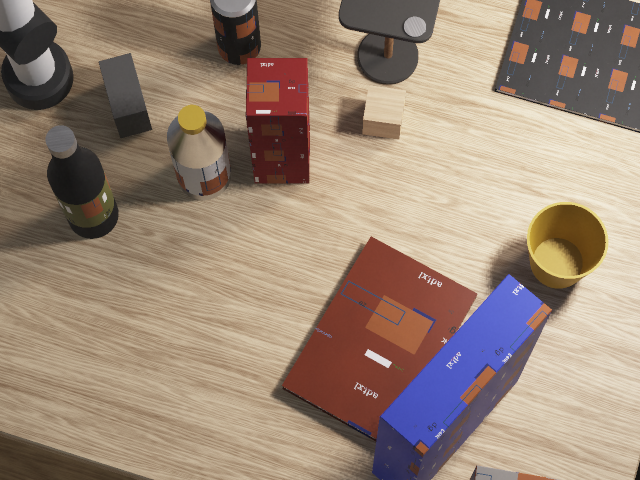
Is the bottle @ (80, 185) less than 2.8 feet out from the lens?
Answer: No.
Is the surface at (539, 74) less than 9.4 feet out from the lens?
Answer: Yes.
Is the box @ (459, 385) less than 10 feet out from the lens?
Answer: Yes.
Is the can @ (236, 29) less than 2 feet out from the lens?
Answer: No.
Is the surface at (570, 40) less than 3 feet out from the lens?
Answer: No.
